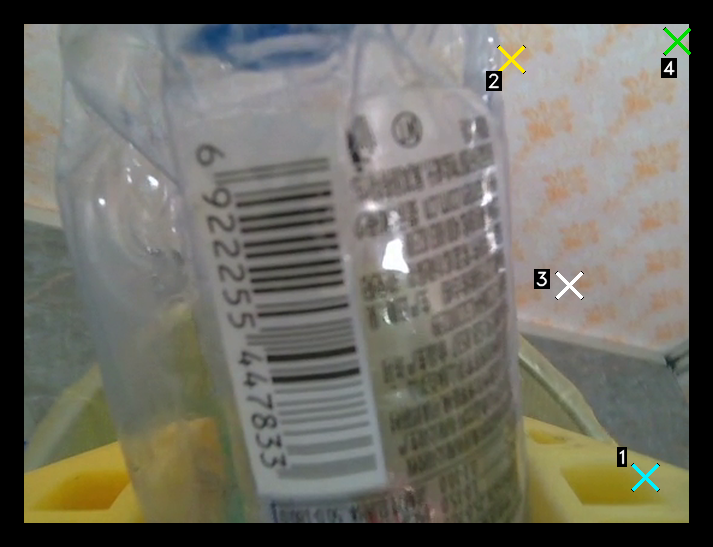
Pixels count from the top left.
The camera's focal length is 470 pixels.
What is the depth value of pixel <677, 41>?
Approximately 422 mm
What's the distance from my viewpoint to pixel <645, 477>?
Approximately 67 mm
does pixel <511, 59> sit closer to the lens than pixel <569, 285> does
Yep
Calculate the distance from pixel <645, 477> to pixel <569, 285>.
Approximately 669 mm
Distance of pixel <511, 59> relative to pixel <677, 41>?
Approximately 147 mm
